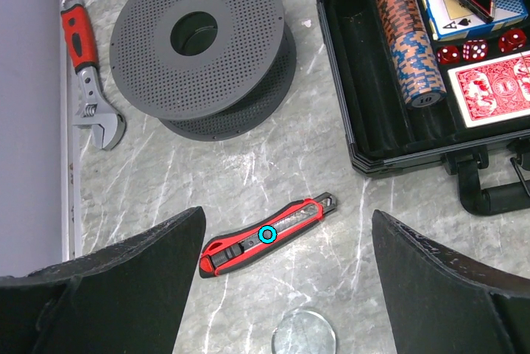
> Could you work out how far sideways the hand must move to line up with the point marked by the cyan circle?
left by 2.8 cm
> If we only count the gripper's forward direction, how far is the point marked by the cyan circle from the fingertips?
8.2 cm
